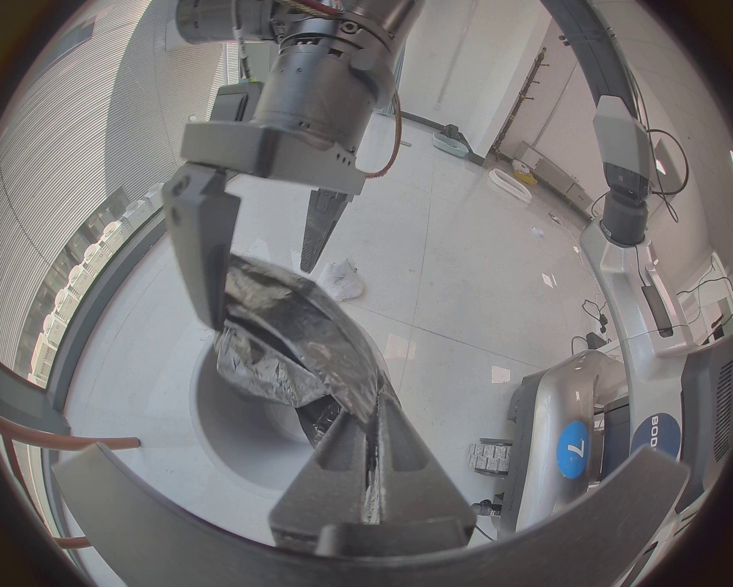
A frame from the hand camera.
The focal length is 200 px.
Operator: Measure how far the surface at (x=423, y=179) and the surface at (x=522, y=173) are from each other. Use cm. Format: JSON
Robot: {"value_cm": 239.9}
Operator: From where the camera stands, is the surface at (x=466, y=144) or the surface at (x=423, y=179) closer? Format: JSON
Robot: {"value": "surface at (x=423, y=179)"}
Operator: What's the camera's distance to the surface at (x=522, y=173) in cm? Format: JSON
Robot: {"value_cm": 212.1}
